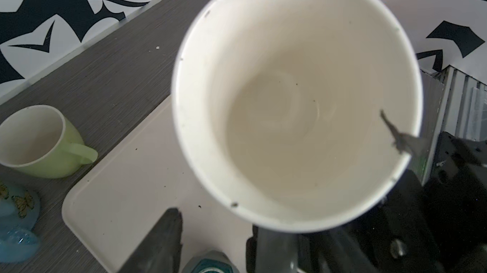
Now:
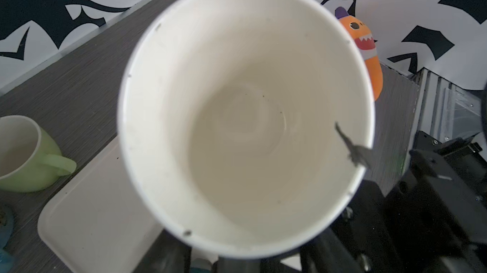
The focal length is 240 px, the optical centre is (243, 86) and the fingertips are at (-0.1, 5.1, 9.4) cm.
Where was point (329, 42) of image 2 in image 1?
[375, 29]
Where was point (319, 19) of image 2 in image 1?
[367, 6]
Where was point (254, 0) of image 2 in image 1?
out of view
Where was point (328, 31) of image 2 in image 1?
[375, 18]
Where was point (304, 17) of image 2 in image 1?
[350, 3]
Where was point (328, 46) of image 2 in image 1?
[374, 33]
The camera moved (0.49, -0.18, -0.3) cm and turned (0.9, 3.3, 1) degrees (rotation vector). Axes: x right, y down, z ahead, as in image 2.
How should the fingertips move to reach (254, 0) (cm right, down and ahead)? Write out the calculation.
Match in image 1: out of view, so can't triangulate
Estimated depth ≈ 8.3 cm
Right of the camera ≈ 0.4 cm
Down from the camera ≈ -2.8 cm
Offset = (right, down, depth) - fingertips = (0.4, -2.8, 8.3) - (-0.1, 5.1, 9.4) = (0.5, -7.9, -1.1) cm
Between the fingers? no
